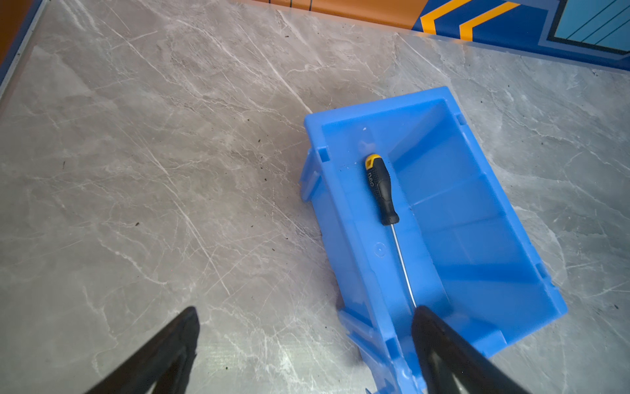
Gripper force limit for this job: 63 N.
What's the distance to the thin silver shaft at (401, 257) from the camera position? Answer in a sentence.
I'd say 27.2 centimeters.
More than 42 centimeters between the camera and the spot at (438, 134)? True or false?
False.
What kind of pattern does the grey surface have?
Marble-like pale veins
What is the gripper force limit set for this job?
The gripper force limit is 63 N.
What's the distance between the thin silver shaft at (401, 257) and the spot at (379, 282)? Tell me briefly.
4.0 centimeters or so.
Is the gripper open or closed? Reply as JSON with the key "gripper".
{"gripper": "open"}
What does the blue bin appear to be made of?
Molded plastic
